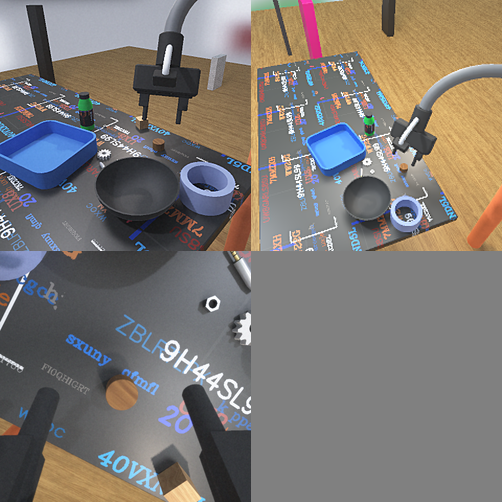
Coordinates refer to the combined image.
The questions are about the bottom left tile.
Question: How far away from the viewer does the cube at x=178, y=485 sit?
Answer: 0.206 metres.

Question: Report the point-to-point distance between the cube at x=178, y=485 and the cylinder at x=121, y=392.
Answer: 0.117 metres.

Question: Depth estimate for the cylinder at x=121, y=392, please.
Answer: 0.185 metres.

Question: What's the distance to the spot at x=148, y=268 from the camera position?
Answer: 0.183 metres.

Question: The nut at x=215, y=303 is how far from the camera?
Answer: 0.192 metres.

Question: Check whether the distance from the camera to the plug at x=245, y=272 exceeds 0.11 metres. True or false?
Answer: True.

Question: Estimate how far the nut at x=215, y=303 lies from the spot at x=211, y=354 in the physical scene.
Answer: 0.051 metres.

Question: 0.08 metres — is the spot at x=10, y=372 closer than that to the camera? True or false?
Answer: False.

